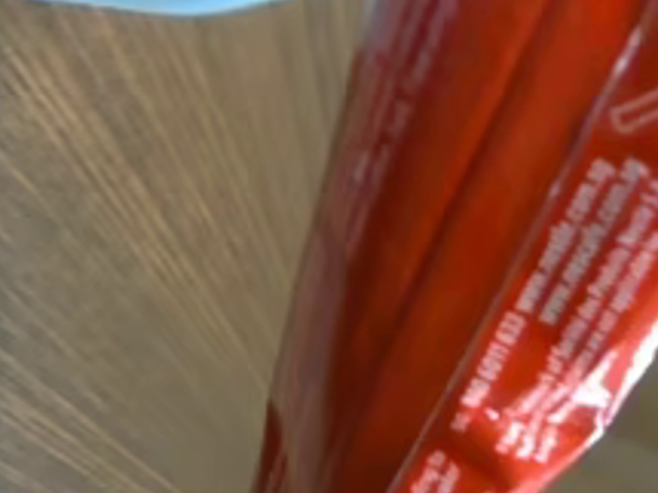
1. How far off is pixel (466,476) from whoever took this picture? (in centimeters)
7.1 cm
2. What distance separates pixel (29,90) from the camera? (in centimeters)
15.9 cm
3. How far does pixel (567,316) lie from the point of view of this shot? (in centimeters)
6.5 cm
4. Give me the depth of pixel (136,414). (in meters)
0.246 m
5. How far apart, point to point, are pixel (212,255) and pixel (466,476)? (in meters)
0.188 m
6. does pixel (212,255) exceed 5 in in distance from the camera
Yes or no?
Yes
